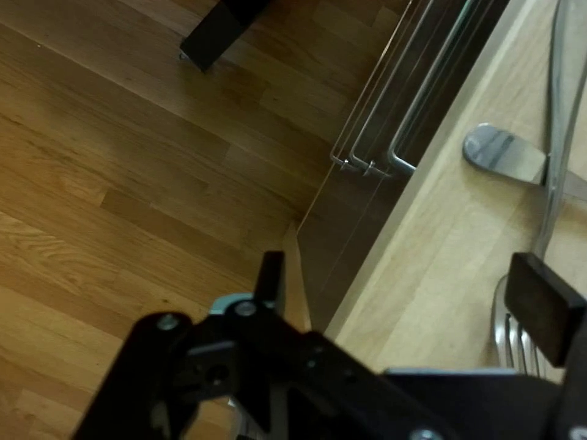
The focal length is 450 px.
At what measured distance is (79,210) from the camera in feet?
3.675

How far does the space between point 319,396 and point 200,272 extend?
1.094 metres

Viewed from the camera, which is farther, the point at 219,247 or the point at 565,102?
the point at 219,247

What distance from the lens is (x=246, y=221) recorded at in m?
1.126

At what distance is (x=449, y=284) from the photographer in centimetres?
21.5

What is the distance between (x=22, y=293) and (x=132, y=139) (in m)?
0.479

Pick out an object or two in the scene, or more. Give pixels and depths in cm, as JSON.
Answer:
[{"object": "smooth steel fork", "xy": [559, 134], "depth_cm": 20.6}]

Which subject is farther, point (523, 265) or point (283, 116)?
point (283, 116)

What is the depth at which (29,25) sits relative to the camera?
1.051m

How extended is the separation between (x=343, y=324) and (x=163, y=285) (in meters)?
1.000

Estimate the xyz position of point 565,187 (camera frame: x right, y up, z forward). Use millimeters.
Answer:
(129, 15, 207)

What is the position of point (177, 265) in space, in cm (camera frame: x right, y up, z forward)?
(-29.2, -11.5, 114.1)

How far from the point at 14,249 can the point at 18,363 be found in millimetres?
296

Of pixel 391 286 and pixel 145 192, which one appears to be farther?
pixel 145 192

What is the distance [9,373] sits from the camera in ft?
3.864

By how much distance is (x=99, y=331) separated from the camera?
1164 mm

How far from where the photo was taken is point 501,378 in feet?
0.304

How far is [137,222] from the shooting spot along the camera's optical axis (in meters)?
1.125
